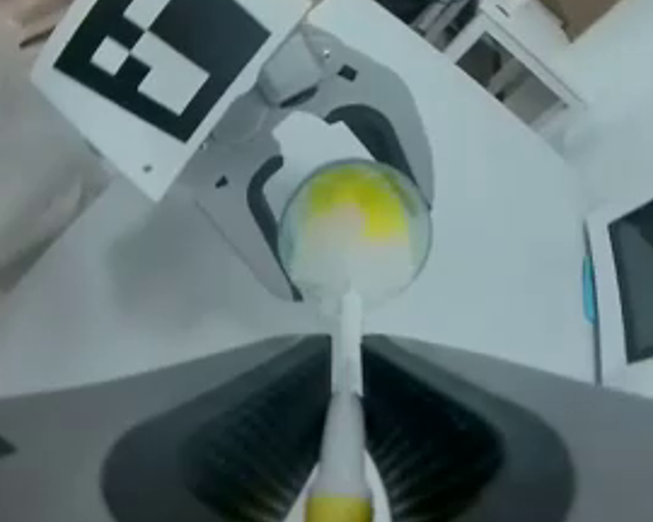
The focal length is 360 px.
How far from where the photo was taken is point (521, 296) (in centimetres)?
45.2

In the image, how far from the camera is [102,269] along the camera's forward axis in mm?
248

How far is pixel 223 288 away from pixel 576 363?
477 millimetres

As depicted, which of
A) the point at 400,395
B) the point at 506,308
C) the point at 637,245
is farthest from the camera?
the point at 637,245

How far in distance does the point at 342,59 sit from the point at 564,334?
502 millimetres

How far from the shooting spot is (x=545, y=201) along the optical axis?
57.4 cm

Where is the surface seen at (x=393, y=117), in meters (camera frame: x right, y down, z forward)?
(0.034, -0.072, 0.172)

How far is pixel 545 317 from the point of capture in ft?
1.517

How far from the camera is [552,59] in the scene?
1.037 metres

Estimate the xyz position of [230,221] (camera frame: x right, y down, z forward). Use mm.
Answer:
(-47, -19, 179)

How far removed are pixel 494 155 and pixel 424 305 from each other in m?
0.323

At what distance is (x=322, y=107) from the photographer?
0.524ft

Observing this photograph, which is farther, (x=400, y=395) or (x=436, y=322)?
(x=436, y=322)

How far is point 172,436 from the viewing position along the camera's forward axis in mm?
62

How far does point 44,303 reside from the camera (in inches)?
8.77

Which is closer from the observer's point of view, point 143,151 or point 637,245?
point 143,151

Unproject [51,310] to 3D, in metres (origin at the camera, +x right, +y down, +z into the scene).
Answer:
(-0.184, 0.043, 0.224)

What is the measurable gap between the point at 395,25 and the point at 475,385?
2.144 feet

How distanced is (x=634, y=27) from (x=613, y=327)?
4.407 feet

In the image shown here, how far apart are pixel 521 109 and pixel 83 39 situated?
6.152 feet

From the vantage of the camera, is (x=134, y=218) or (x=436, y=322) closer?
(x=134, y=218)

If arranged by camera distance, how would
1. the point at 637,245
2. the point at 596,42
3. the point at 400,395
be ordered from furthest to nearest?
the point at 596,42
the point at 637,245
the point at 400,395

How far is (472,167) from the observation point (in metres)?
0.499
